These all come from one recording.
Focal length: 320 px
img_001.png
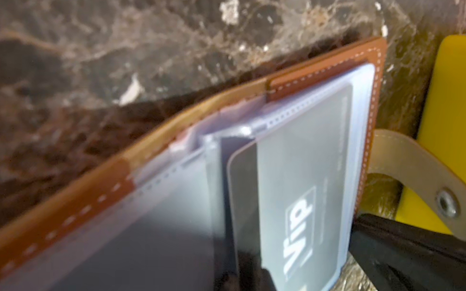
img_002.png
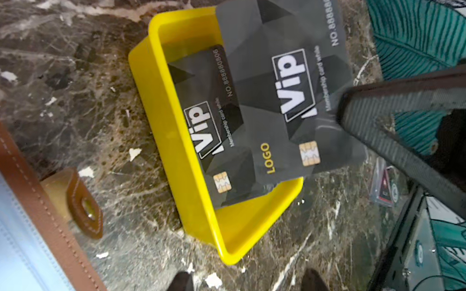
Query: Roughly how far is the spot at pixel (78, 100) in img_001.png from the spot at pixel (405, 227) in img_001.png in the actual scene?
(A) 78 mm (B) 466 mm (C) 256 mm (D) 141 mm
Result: D
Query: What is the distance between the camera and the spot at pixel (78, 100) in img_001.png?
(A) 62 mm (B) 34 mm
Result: A
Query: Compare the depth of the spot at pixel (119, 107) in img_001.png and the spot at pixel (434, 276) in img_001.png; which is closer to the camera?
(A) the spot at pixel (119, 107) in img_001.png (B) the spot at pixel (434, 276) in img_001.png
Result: A
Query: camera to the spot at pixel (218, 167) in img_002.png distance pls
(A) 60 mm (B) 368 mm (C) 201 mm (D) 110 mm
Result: C
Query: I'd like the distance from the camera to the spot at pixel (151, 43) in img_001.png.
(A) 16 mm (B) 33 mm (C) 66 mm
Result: C
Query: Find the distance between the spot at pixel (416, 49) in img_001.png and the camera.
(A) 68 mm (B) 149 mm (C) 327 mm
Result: B
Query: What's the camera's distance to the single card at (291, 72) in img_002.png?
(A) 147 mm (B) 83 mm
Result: A
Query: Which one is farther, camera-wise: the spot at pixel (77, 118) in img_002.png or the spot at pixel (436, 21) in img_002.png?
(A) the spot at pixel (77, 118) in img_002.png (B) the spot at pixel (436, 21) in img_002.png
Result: B
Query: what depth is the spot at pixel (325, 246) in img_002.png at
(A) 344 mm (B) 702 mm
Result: A
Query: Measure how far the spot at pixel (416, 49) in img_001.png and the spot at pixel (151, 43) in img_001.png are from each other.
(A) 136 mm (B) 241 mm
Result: A
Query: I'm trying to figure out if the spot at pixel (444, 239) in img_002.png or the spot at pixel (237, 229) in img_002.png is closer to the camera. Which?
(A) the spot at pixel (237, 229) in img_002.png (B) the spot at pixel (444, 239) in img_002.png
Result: A
